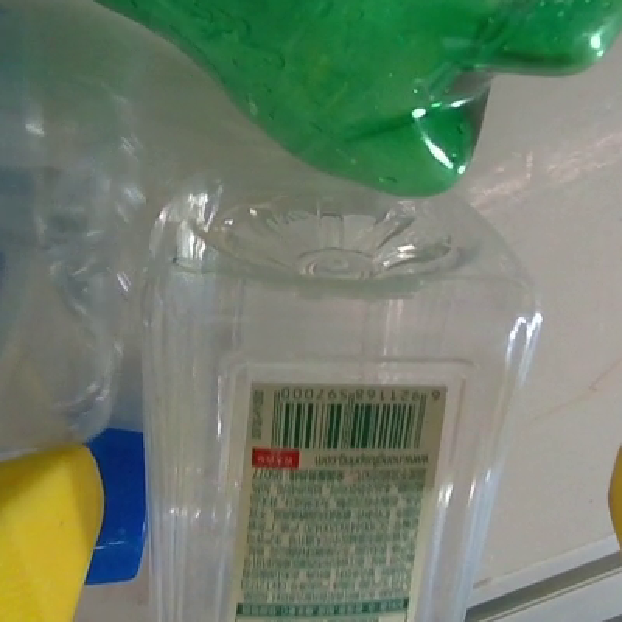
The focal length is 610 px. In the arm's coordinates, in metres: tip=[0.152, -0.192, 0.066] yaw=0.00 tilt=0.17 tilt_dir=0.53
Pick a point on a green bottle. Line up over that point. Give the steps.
Green bottle: at (342, 16)
Spot straight below the gripper: (353, 475)
Gap right in the picture ≈ 0.000 m
Gap up in the picture ≈ 0.066 m
Picture right, in the arm's axes = (cos(yaw), sin(yaw)) = (cos(0.00), sin(0.00)) = (1.000, 0.000)
Picture up, in the arm's axes = (-sin(yaw), cos(yaw)) = (0.000, 1.000)
Move = gap right × picture right + gap up × picture up = 0.000 × (1.000, 0.000) + 0.066 × (0.000, 1.000) = (0.000, 0.066) m
Goal = tip + move = (0.152, -0.192) + (0.000, 0.066) = (0.152, -0.126) m
Distance to move = √(0.000² + 0.066²) = 0.066 m
Lined up to begin with (within 0.02 m)? 0.066 ≥ 0.02, so no
